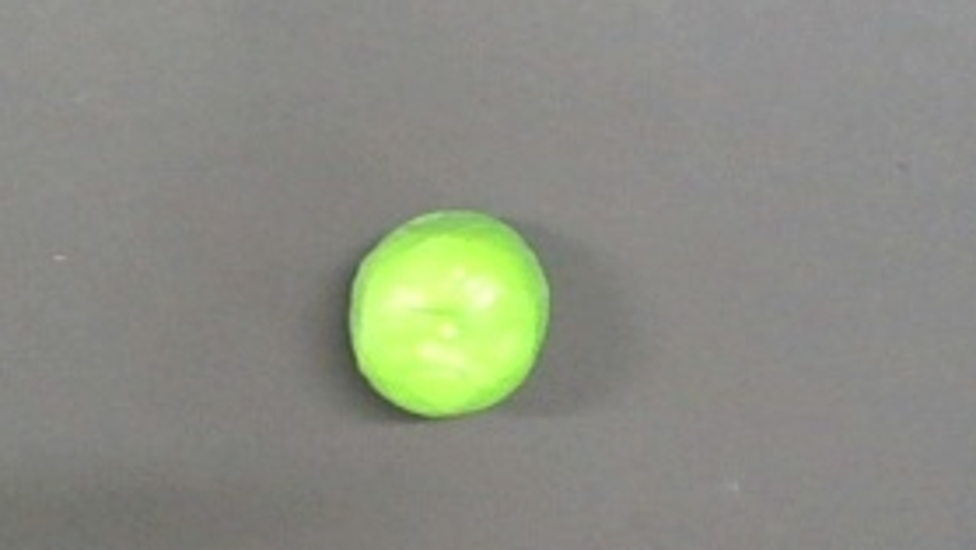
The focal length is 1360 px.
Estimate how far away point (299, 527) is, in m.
0.572
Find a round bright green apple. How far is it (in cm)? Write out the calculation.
Position in the image: (453, 292)
Edge pixels: (449, 211), (449, 415)
Size in pixels = 415 - 211 = 204 px
Real size ≈ 7.5 cm
Distance = focal length · real size / size in pixels = 1360 · 7.5 / 204 = 50.0 cm
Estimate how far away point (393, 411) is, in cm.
56.2
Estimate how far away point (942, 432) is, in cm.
56.5
